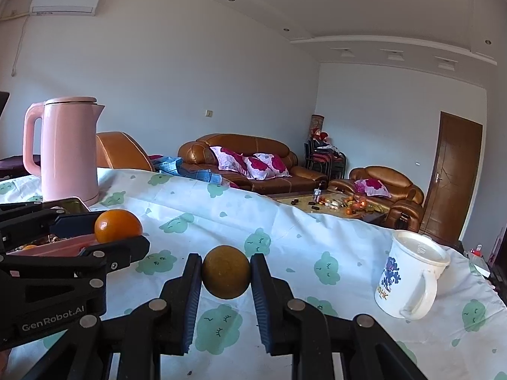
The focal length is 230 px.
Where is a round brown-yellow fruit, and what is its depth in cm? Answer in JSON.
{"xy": [226, 268], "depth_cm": 10.9}
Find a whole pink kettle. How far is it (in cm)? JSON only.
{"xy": [67, 171], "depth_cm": 37.8}
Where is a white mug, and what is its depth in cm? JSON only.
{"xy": [406, 290], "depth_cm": 20.1}
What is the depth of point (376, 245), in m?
0.324
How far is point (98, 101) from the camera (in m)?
2.060
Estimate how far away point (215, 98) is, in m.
2.915
